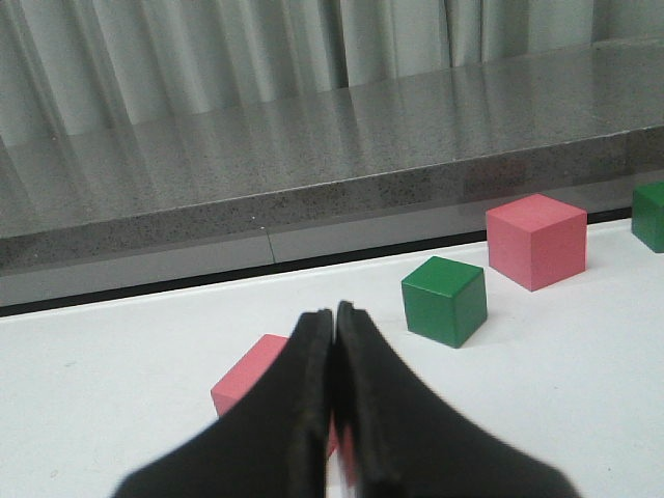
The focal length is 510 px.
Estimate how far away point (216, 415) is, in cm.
38.5
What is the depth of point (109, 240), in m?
0.557
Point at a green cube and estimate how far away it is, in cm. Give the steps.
Position in the image: (443, 293)
Endpoints: (401, 291), (487, 312)
Size in pixels = √((487 − 401)² + (312 − 291)²) = 89 px
True size ≈ 7.4 cm
Distance from the camera = focal length × true size ÷ size in pixels = 510 × 7.4 ÷ 89 = 42.4 cm
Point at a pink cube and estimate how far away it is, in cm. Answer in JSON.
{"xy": [535, 232], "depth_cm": 43.3}
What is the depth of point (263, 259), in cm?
57.9
